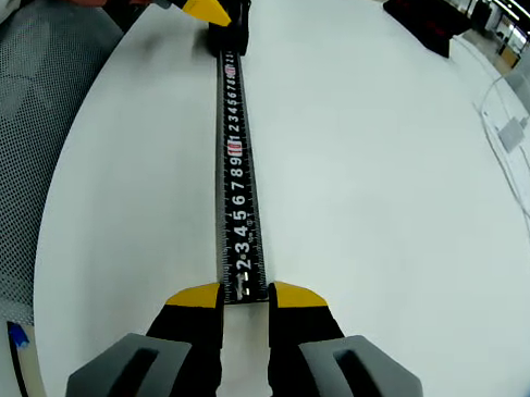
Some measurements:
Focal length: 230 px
width of the tape measure at 242,270: 2.4 cm
